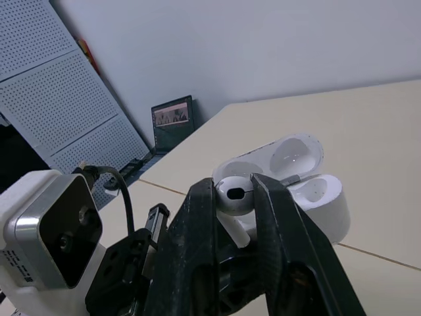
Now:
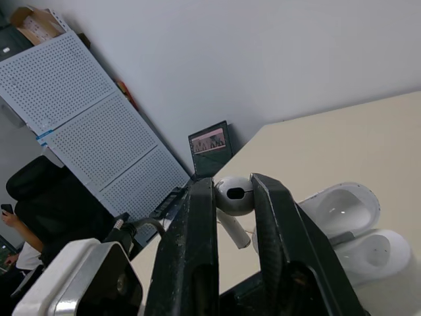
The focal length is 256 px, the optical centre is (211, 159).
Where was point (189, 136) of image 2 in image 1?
[152, 108]
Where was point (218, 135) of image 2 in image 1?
[182, 110]
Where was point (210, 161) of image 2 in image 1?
[170, 136]
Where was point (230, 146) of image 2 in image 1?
[193, 122]
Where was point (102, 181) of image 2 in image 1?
[54, 145]
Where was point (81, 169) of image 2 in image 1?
[30, 130]
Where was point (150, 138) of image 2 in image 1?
[111, 106]
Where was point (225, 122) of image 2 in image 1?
[190, 96]
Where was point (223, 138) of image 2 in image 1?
[186, 113]
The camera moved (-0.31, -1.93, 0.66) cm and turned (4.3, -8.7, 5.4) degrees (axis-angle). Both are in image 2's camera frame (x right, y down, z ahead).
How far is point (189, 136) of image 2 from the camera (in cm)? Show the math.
In image 1: (152, 108)
Lens distortion: small
With the camera's turn undone = (152, 108) rotated by (-4.3, 8.7, -5.4) degrees = (189, 132)
Parallax in y = 132 - 136 = -4 px, too small to triangulate
Depth by eye ≈ 111.2 cm
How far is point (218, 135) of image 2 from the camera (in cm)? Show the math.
In image 1: (182, 110)
Lens distortion: small
With the camera's turn undone = (182, 110) rotated by (-4.3, 8.7, -5.4) degrees = (218, 131)
Parallax in y = 131 - 135 = -4 px, too small to triangulate
Depth by eye ≈ 97.9 cm
